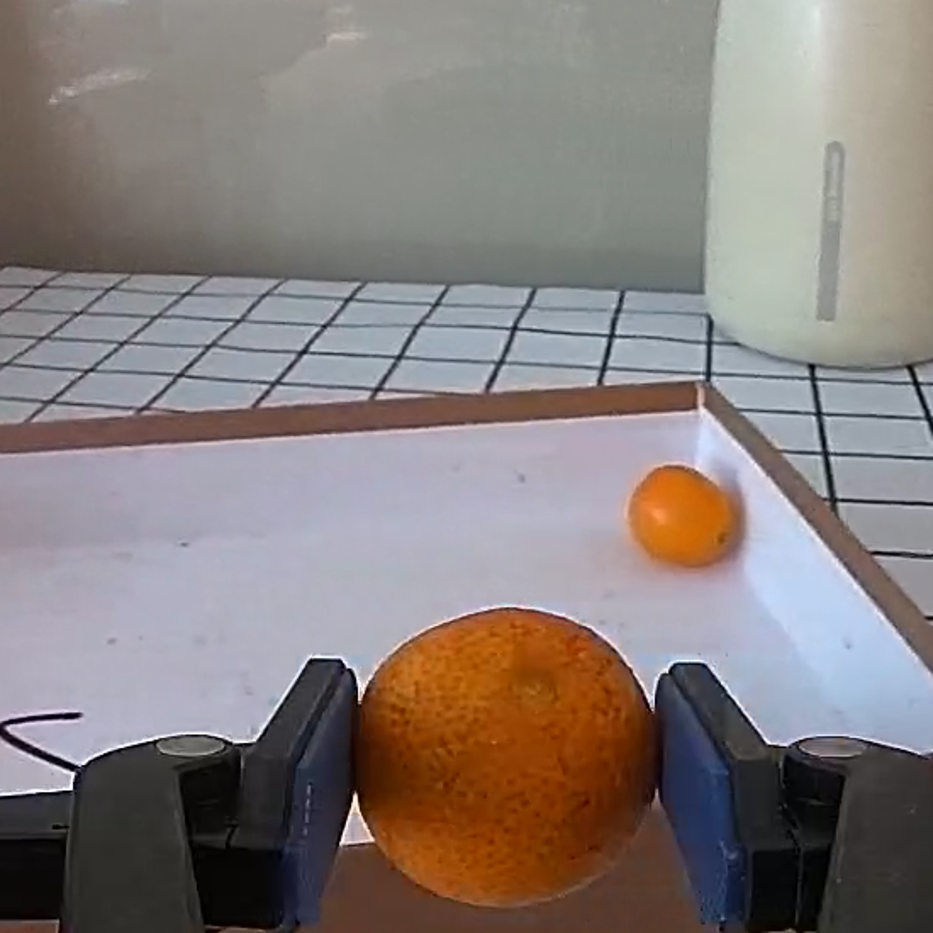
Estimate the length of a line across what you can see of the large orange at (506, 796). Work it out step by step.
Physical size ≈ 3.5 cm
Endpoints: (506, 608), (506, 906)
Apparent size = 906 - 608 = 298 px
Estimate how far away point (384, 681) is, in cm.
14.4
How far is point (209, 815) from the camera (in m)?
0.102
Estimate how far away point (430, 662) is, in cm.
14.4
